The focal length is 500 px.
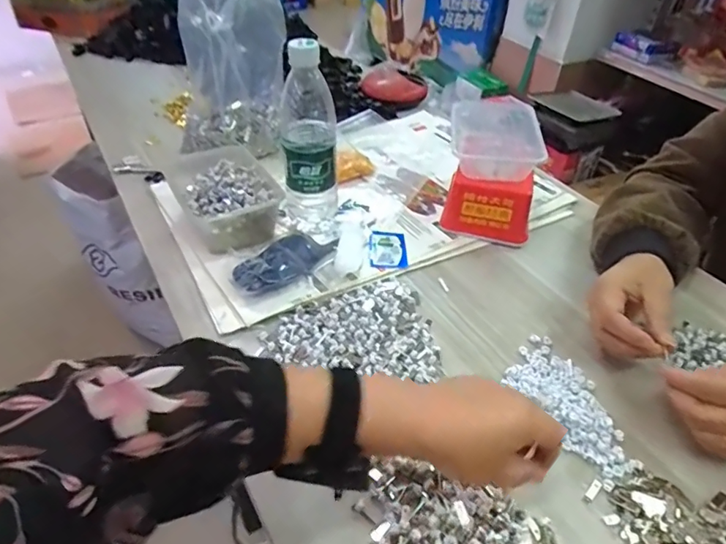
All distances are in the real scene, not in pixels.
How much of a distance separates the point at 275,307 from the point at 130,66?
0.753 metres

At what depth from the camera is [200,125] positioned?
0.706m

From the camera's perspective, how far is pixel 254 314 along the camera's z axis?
0.527 metres

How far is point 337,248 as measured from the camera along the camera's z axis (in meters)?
0.608

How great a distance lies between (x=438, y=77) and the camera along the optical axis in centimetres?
240.9

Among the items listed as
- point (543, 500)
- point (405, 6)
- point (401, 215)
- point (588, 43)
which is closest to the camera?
point (543, 500)

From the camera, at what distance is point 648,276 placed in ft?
1.611

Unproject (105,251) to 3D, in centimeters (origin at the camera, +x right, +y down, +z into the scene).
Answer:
(-57.3, -4.5, 111.1)

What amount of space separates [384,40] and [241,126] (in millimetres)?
2052

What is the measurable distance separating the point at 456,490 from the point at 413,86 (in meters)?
0.739

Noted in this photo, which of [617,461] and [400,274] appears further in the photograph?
[400,274]

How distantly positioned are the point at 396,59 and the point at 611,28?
1.050 m

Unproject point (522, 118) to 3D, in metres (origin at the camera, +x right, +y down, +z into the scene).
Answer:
(0.203, -0.194, 0.634)

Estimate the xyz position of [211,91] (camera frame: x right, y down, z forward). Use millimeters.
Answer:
(-210, -250, 692)

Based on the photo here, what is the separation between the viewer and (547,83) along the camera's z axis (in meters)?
1.914

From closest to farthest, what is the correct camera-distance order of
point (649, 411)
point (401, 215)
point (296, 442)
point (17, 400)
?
point (17, 400) < point (296, 442) < point (649, 411) < point (401, 215)

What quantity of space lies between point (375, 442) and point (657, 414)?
330 millimetres

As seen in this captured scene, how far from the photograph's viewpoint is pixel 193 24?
610 mm

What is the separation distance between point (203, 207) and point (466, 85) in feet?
5.340

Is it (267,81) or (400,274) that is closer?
(400,274)

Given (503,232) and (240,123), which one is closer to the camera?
(503,232)

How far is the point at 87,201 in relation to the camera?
1.060 metres

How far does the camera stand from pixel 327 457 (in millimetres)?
312
